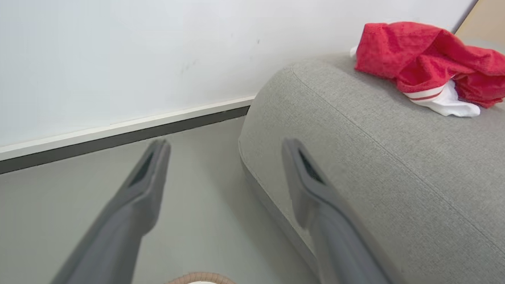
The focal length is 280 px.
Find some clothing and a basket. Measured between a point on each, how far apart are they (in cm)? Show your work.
Clothing: at (430, 58), depth ≈ 38.7 cm
Basket: at (191, 280), depth ≈ 36.7 cm
Gap in the image plane ≈ 45.3 cm
Depth gap = 38.7 − 36.7 = 2.0 cm
Distance = √(gap in the image plane² + depth gap²) = √(45.3² + 2.0²) = 45.3 cm
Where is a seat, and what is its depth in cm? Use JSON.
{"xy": [395, 181], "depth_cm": 35.2}
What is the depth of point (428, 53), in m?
0.394
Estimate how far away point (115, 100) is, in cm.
61.3
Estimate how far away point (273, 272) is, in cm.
53.9
